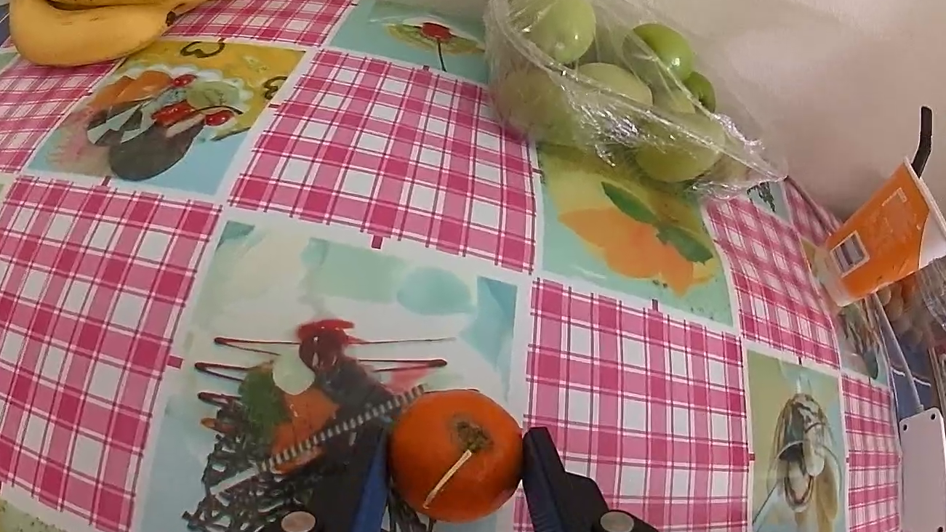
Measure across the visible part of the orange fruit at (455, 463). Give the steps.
Physical size: about 3.6 cm
Opposite edges: (455, 390), (455, 522)
Size in the image = 522 - 390 = 132 px
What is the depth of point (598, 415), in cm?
15.9
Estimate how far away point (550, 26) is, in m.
0.162
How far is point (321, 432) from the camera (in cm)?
13.2
